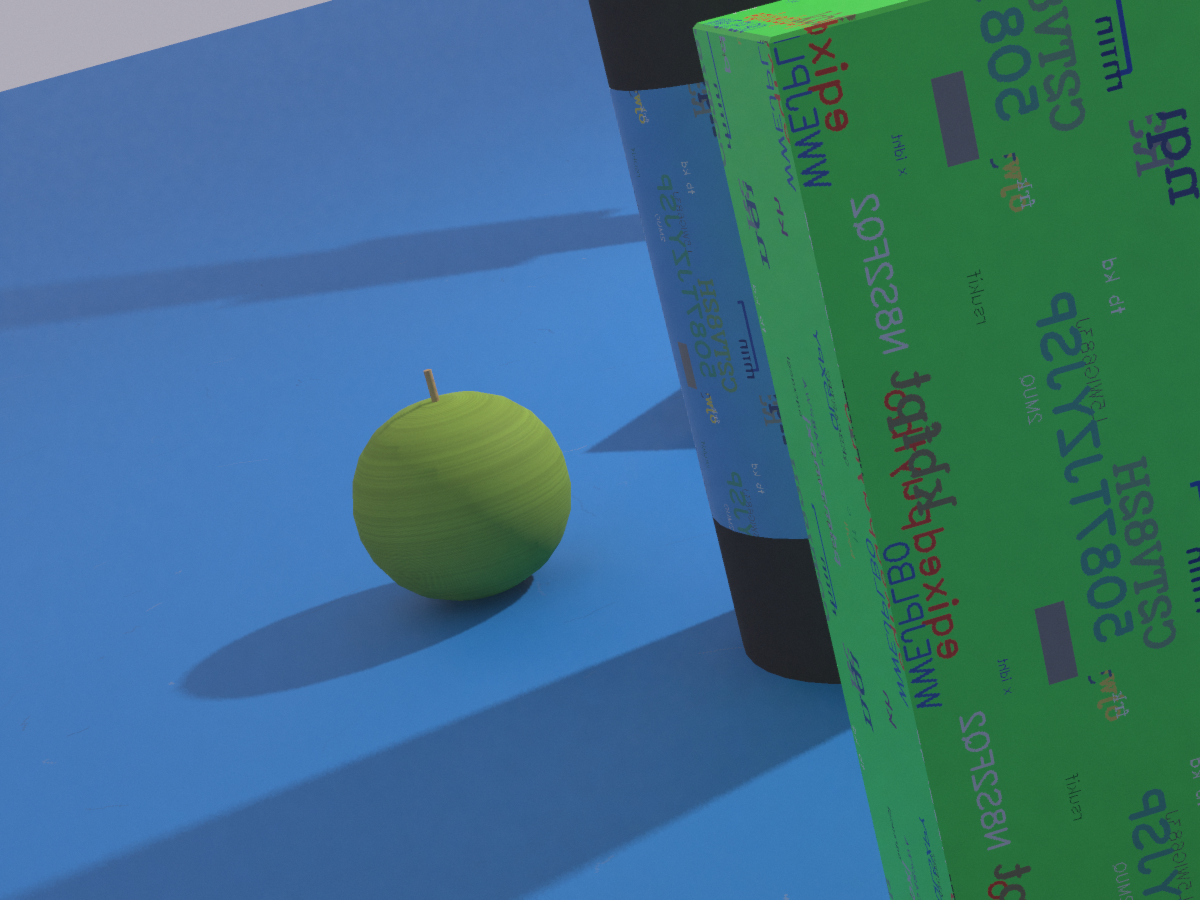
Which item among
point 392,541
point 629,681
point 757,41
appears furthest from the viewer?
point 392,541

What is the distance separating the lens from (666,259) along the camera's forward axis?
50.4 cm

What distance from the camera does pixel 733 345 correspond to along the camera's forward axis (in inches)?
19.51

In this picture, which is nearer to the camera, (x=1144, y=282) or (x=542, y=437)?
(x=1144, y=282)

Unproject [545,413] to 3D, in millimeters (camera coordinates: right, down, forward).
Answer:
(-22, -15, 836)

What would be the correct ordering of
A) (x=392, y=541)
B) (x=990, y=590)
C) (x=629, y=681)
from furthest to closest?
(x=392, y=541) > (x=629, y=681) > (x=990, y=590)

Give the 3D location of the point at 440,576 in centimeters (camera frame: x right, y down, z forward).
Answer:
(-4.8, 3.8, 61.7)

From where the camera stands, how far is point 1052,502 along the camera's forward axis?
0.33 m

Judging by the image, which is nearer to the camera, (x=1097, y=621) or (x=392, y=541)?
(x=1097, y=621)

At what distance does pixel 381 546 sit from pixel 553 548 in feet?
0.17

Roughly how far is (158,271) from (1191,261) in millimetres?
1222

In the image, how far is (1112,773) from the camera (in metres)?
0.34

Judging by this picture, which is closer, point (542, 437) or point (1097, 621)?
point (1097, 621)

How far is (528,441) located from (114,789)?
0.520 feet

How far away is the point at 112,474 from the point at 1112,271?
667 millimetres

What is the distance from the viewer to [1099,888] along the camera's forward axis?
13.73 inches

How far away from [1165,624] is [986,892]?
0.178ft

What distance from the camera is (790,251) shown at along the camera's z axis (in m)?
0.33

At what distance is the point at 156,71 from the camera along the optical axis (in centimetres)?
400.3

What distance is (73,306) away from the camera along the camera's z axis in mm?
1410

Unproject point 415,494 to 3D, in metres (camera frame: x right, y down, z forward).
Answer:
(-0.055, 0.013, 0.609)

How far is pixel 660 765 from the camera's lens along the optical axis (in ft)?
1.63

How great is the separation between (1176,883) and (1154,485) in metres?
0.07
